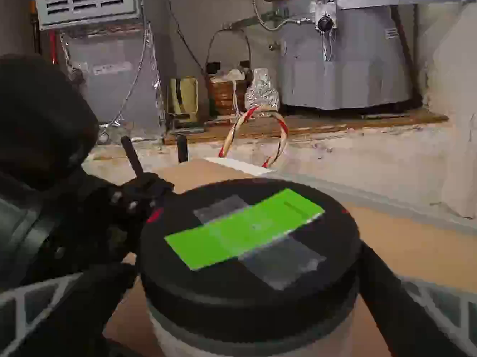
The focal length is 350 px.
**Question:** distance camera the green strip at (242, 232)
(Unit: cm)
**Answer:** The camera is 11cm from the green strip at (242, 232).

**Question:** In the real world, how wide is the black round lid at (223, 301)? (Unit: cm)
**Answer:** Probably around 6cm.

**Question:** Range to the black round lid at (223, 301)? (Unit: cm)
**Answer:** Its depth is about 8cm.

